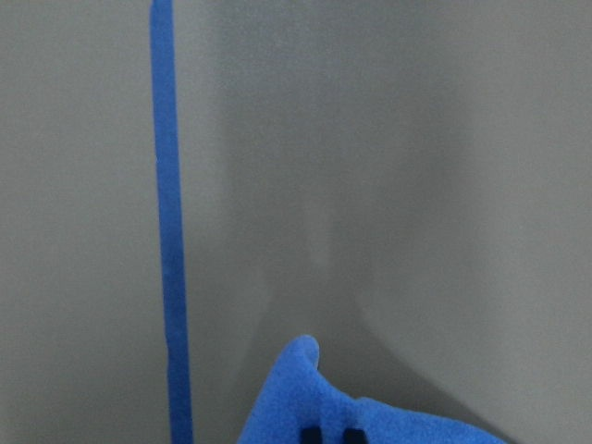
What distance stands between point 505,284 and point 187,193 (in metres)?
0.149

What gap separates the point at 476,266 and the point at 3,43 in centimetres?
22.8

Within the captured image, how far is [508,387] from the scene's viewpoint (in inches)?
7.78

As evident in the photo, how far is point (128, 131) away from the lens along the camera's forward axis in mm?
185

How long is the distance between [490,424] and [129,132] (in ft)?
0.691

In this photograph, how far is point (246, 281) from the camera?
191 mm

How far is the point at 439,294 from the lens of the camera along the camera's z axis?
194 mm

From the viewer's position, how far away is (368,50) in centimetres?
18.6

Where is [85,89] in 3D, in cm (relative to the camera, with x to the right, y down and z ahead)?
(-9.1, -5.7, 18.4)

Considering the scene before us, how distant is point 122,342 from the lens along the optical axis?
191 millimetres

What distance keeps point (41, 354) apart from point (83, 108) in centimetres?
11.1

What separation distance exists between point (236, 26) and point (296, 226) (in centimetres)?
9.0

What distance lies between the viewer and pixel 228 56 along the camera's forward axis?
184mm

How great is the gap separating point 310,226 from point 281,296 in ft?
0.112

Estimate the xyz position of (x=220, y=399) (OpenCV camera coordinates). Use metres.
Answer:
(-0.035, 0.081, 0.194)

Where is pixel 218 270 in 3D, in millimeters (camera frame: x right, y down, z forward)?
(-35, 22, 190)

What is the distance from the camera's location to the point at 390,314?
19.4 centimetres

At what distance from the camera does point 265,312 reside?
0.192 metres
